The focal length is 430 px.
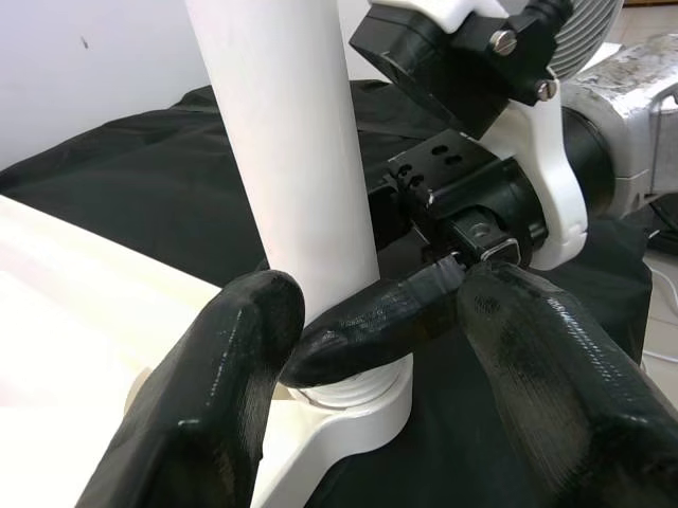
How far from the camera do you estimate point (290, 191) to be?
133 mm

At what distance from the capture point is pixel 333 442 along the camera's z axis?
0.189 meters

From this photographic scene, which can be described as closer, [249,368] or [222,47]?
[249,368]

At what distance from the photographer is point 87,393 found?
0.761 ft

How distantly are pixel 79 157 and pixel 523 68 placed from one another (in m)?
0.504

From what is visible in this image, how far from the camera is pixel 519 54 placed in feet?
0.363

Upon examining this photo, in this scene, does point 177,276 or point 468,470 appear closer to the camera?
point 468,470

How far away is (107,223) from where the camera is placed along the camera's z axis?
1.193ft

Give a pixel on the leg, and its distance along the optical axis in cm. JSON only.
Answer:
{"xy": [286, 137], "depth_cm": 12.5}

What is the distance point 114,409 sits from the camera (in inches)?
8.72

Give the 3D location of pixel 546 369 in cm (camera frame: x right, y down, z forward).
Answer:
(3.1, 1.8, 6.6)

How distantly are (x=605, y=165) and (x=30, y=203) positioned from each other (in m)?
0.479

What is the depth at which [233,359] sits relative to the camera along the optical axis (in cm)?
6.5

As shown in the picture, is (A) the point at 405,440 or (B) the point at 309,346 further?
(A) the point at 405,440

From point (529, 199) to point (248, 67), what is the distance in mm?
97

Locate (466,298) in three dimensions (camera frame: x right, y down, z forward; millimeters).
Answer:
(30, 11, 102)

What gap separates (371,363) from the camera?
0.419 feet
